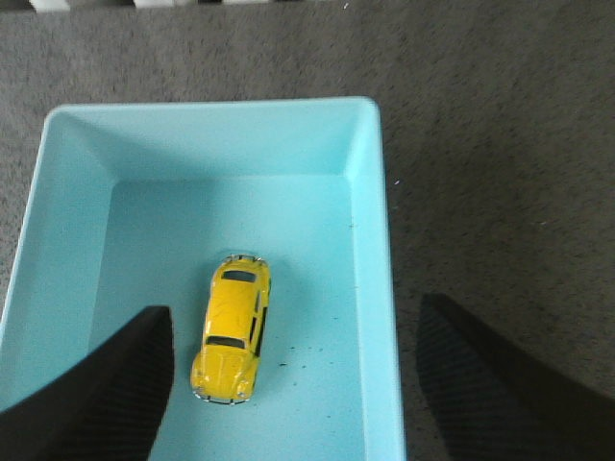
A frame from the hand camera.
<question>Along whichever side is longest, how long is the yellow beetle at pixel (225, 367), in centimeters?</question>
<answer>roughly 11.2cm</answer>
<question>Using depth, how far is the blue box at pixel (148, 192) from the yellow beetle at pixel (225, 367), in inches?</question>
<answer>roughly 7.2in</answer>
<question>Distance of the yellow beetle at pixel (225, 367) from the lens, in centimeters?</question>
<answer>roughly 33.3cm</answer>
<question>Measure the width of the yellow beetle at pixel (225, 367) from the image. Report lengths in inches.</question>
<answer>roughly 1.7in</answer>
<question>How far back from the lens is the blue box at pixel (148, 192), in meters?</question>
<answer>roughly 0.432m</answer>
